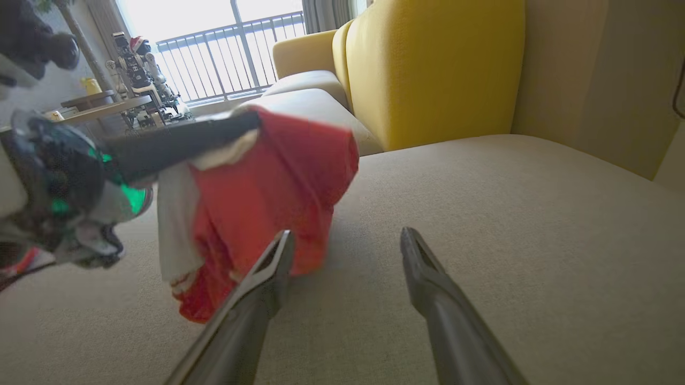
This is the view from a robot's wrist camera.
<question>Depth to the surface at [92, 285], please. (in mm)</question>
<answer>293 millimetres</answer>
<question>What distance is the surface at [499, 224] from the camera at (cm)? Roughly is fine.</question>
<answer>26 centimetres</answer>
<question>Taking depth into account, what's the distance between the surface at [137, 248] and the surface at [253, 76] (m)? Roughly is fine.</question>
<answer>3.42 metres</answer>
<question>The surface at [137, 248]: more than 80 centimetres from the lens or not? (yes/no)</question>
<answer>no</answer>
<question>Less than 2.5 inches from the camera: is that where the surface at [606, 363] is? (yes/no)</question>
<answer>no</answer>
